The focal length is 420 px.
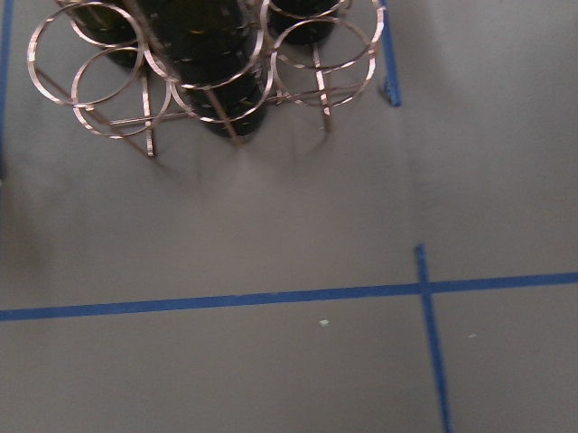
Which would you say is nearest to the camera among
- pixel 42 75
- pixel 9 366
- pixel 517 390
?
pixel 517 390

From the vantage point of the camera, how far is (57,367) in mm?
376

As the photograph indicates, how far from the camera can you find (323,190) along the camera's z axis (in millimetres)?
396

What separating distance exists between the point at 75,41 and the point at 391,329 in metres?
0.431

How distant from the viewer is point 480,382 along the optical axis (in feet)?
1.169

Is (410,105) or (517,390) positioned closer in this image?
(517,390)

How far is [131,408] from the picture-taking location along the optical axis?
36.6 centimetres

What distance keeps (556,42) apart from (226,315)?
416 mm

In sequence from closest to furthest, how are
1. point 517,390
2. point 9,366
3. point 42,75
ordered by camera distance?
point 517,390 → point 9,366 → point 42,75

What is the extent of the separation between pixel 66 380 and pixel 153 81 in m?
0.295

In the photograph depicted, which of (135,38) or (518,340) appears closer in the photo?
(518,340)

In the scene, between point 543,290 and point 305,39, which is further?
point 305,39

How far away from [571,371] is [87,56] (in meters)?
0.546

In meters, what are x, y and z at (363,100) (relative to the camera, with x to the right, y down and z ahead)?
(0.073, -0.116, 0.412)

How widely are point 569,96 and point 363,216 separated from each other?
0.759 feet

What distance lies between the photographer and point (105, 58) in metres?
0.434

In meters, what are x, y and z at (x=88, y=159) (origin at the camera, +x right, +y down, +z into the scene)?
(-0.198, -0.059, 0.414)

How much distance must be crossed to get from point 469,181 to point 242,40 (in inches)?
9.43

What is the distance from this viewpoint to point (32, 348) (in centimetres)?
38.1

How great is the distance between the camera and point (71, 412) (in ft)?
1.208

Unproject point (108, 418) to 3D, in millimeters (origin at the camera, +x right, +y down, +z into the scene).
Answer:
(-158, 174, 366)

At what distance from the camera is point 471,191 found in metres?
0.388

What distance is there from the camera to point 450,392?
0.356m
